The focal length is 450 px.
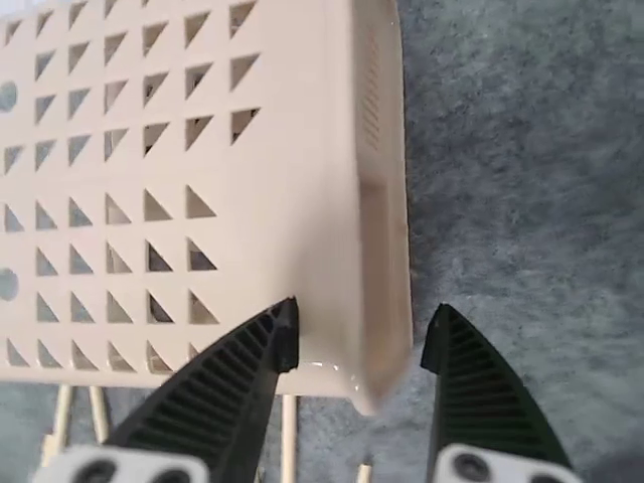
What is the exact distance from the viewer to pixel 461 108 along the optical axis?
17.4cm

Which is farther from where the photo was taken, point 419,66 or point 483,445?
point 419,66

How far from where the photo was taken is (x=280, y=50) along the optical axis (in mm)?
153

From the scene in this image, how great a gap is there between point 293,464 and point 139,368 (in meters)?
0.078

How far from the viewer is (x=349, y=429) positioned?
0.615 ft

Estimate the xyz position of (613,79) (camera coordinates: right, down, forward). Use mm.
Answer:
(96, -55, 156)

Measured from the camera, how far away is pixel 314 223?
0.143m

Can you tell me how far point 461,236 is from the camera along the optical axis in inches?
6.80

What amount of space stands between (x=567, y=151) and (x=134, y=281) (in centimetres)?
16.2

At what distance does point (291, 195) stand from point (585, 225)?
0.333 ft

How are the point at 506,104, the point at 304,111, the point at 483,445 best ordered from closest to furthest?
the point at 483,445 → the point at 304,111 → the point at 506,104

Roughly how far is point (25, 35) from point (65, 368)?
139mm

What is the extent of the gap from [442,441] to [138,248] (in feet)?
0.416

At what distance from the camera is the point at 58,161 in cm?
17.8

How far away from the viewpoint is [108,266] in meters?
0.169

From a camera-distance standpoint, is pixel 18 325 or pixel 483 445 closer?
pixel 483 445

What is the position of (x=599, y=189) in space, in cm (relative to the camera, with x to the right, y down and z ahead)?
(9.2, -1.8, 15.6)

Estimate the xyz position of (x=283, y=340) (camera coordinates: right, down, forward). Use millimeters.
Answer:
(-13, 26, 117)

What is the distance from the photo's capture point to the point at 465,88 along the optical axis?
174mm

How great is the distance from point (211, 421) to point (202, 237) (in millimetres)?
82

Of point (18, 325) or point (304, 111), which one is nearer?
point (304, 111)

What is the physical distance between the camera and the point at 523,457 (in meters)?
0.078

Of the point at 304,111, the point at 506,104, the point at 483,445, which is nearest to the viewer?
the point at 483,445
